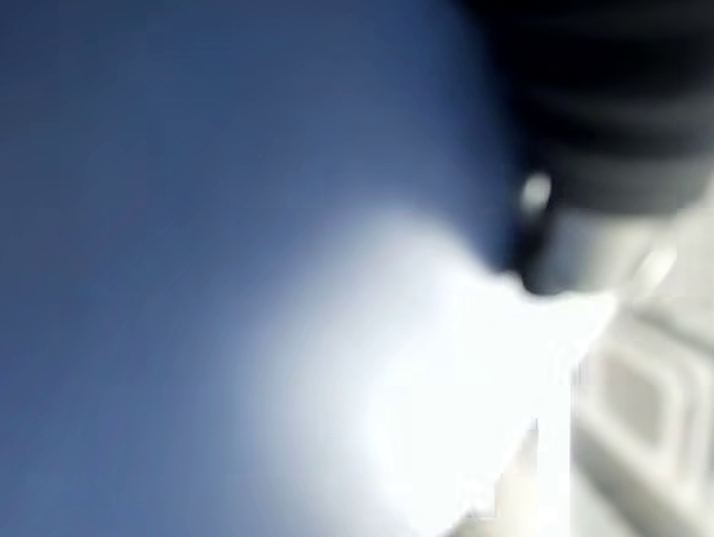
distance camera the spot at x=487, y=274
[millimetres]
The spot at x=487, y=274 sits about 90 mm away.
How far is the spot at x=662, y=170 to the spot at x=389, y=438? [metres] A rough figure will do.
My estimate is 0.07 m.
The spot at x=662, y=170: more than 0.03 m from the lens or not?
yes
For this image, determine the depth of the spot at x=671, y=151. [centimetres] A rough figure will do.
That's 7 cm.
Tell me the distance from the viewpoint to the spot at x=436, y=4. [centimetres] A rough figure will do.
7 cm.
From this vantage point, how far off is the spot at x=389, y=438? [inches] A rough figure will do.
The spot at x=389, y=438 sits about 3 in away.
